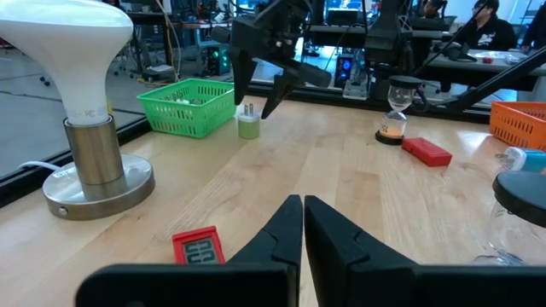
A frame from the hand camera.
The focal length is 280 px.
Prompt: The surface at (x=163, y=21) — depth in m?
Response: ~3.692 m

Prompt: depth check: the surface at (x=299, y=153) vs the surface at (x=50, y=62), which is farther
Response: the surface at (x=299, y=153)

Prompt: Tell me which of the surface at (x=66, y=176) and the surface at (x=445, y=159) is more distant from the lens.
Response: the surface at (x=445, y=159)

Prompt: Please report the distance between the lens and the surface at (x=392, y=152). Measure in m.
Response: ~0.405 m

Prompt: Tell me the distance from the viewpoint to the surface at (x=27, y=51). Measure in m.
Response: ~0.199 m

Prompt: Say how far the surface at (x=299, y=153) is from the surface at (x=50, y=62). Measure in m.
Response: ~0.280 m

